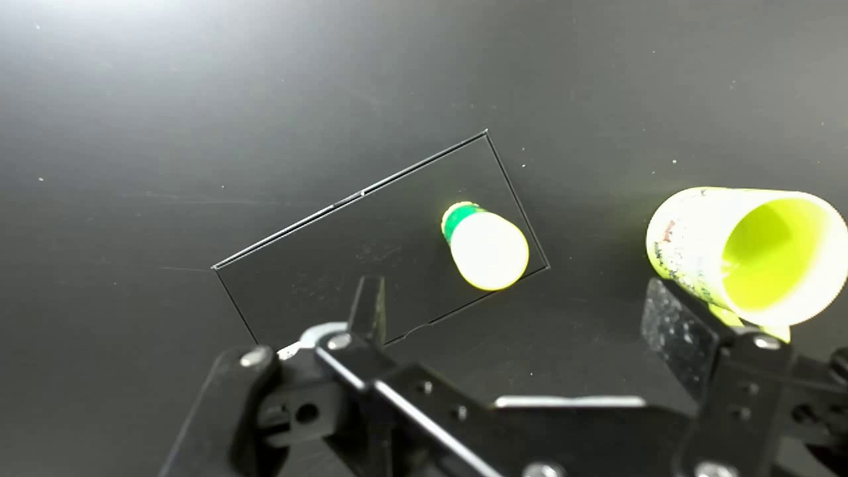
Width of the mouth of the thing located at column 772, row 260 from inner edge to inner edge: 3.2 in
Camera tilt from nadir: 9°
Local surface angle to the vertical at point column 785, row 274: 2°
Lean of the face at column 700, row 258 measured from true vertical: 0°
